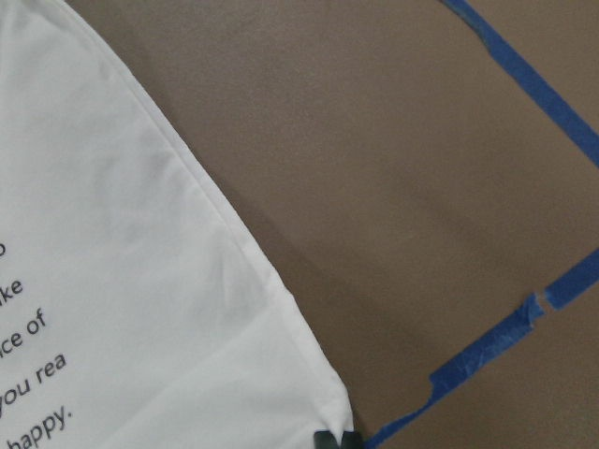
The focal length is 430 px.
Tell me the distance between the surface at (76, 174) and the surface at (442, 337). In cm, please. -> 19.6
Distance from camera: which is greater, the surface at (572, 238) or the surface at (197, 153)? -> surface at (197, 153)
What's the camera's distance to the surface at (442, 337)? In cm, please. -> 18.6
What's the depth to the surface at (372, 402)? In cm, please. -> 18.5
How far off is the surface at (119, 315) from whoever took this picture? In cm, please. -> 20.7
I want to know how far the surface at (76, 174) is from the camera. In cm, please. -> 22.5
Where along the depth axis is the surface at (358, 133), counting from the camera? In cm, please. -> 20.7
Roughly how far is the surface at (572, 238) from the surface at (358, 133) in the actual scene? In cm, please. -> 10.3
